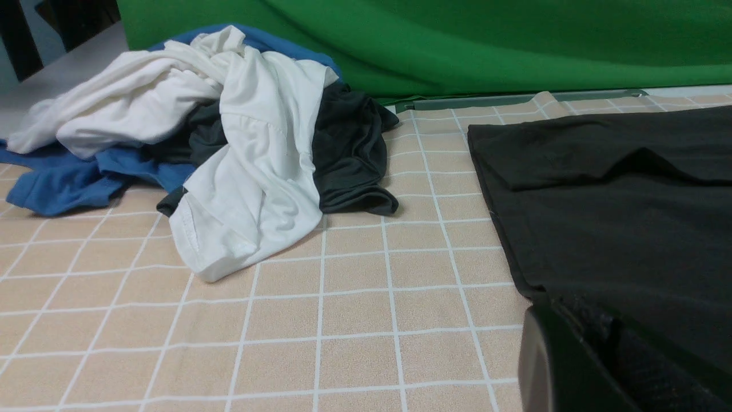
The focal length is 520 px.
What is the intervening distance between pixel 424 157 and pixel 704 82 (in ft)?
1.364

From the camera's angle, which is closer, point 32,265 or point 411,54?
point 32,265

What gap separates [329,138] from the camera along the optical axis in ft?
1.611

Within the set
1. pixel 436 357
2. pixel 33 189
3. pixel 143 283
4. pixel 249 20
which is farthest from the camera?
pixel 249 20

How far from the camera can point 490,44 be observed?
2.086ft

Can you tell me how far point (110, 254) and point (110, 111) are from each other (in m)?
0.172

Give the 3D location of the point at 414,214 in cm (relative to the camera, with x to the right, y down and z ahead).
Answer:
(3.8, 0.2, 42.4)

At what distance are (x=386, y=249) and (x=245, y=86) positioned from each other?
8.38 inches

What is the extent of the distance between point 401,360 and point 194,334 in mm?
133

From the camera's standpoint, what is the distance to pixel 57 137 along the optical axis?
0.511 meters

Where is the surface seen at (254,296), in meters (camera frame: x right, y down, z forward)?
(-0.078, 0.058, 0.356)

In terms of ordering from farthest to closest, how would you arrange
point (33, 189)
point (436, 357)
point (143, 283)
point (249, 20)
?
point (249, 20) > point (33, 189) > point (143, 283) > point (436, 357)

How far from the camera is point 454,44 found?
632 mm

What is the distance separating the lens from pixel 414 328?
32.0 centimetres

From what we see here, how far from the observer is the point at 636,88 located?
0.656 m

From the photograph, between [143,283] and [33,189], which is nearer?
[143,283]

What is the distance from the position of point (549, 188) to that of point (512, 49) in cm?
26.0

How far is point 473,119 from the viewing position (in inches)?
23.02

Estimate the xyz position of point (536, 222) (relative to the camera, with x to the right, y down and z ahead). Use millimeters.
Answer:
(130, 8, 400)

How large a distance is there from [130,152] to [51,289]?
17.4 centimetres

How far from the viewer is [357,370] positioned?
0.974 feet

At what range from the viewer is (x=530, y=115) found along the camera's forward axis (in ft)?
1.926

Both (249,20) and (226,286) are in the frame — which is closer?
(226,286)
